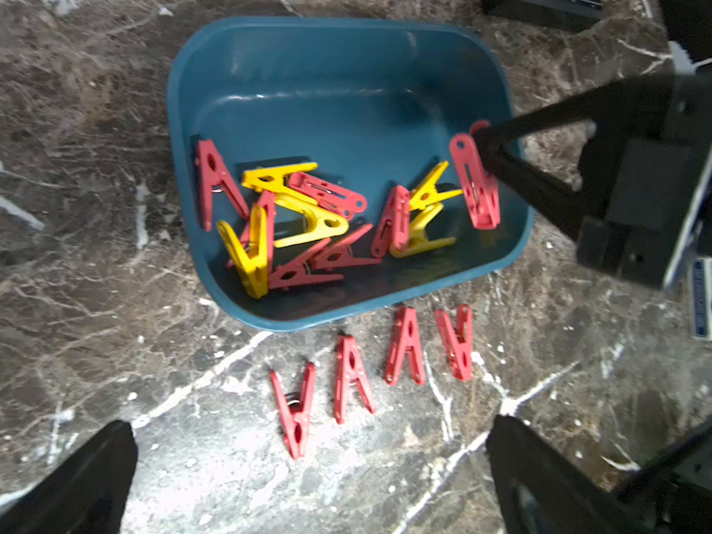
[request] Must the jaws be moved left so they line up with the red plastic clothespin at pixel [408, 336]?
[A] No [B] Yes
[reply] A
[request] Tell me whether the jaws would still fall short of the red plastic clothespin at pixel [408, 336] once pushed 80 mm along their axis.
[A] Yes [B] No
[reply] A
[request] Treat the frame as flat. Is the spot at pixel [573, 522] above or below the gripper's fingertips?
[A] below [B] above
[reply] A
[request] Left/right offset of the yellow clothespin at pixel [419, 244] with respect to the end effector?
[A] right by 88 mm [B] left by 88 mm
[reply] A
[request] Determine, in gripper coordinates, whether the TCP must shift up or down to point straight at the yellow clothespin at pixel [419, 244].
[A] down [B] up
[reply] A
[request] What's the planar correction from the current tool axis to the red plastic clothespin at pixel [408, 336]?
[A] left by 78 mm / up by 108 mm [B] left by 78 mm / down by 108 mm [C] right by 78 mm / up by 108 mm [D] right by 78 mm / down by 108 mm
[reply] D
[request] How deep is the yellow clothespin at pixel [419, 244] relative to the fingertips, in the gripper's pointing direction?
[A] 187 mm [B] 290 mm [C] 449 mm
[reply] A
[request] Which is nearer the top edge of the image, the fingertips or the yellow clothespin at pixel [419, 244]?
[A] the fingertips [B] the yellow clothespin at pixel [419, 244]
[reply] B
